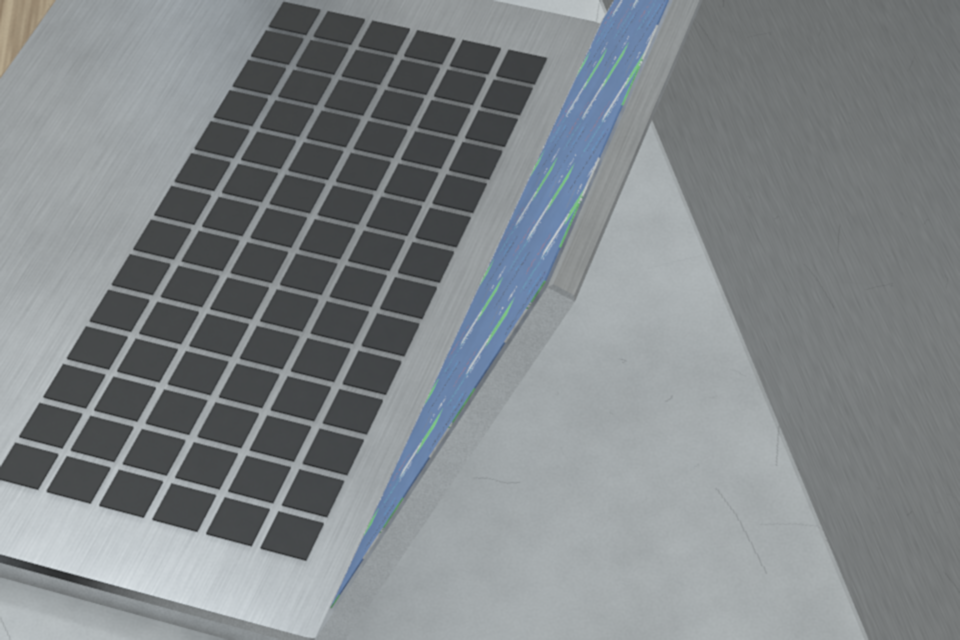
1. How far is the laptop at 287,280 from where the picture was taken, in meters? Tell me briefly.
0.889 meters, roughly.
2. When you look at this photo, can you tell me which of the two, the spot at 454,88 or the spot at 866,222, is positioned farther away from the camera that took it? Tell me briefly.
The spot at 866,222, I'd say.
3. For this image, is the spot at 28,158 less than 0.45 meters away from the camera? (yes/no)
No
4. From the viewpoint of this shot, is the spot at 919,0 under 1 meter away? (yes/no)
No
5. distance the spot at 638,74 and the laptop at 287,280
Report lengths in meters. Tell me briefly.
0.232 meters
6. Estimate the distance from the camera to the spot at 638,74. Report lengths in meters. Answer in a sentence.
It's roughly 0.694 meters from the lens.
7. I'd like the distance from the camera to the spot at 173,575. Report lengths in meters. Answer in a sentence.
It's about 0.798 meters away.
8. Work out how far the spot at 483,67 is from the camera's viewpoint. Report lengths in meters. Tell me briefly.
Approximately 0.970 meters.
